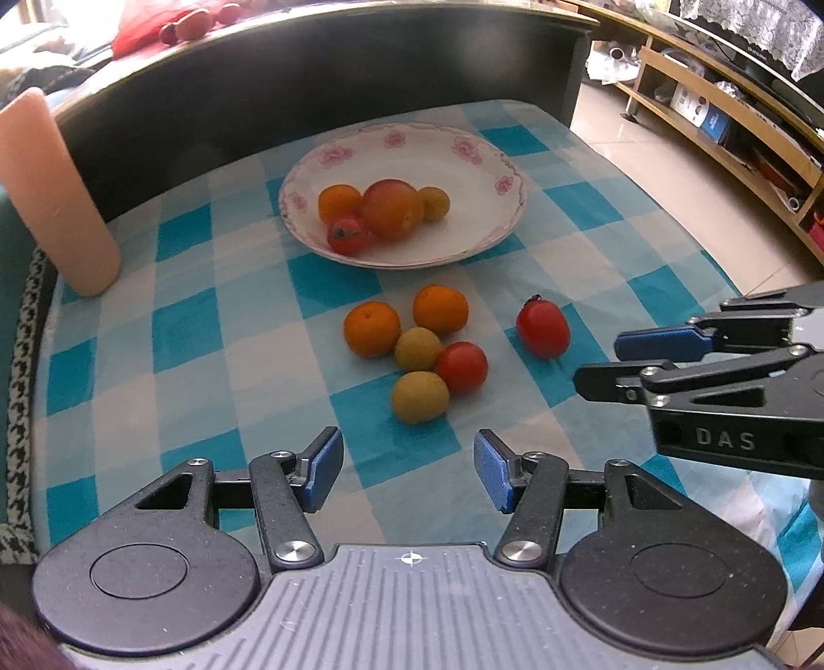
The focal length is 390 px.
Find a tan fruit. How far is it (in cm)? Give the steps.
Location: (418, 394)
Edge pixels: (391, 403), (448, 389)
Apparent size = sqrt((448 - 391)^2 + (403 - 389)^2) = 59 px
Actual size ≈ 3.0 cm
Distance from the camera = focal length * actual size / apparent size = 390 * 3.0 / 59 = 19.8 cm
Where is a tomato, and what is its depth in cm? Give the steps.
Location: (542, 327)
Edge pixels: (526, 302), (560, 355)
Apparent size = sqrt((560 - 526)^2 + (355 - 302)^2) = 63 px
Actual size ≈ 3.6 cm
Distance from the camera = focal length * actual size / apparent size = 390 * 3.6 / 63 = 22.3 cm
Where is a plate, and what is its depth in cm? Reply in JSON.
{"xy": [482, 182], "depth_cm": 29.2}
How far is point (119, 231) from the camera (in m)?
0.29
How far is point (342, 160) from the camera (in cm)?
30.3
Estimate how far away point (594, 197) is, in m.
0.31
